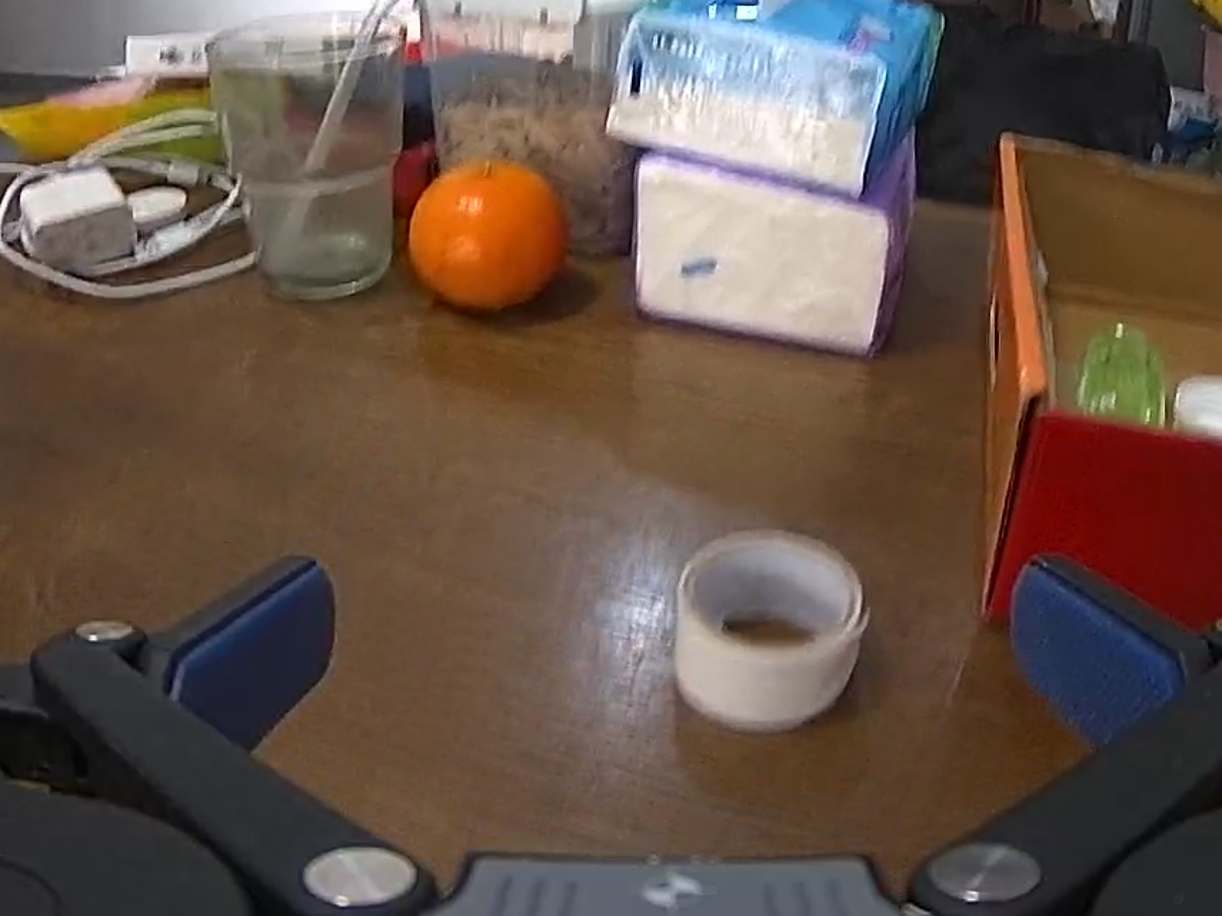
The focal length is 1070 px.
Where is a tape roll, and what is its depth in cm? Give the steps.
Location: (772, 578)
Endpoints: (675, 631), (862, 631)
Apparent size = 862 - 675 = 187 px
Real size ≈ 4.4 cm
Distance from the camera = focal length · real size / apparent size = 1070 · 4.4 / 187 = 25.2 cm
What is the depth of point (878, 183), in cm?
40.6
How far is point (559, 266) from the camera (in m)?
0.439
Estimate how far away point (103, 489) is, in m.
0.309
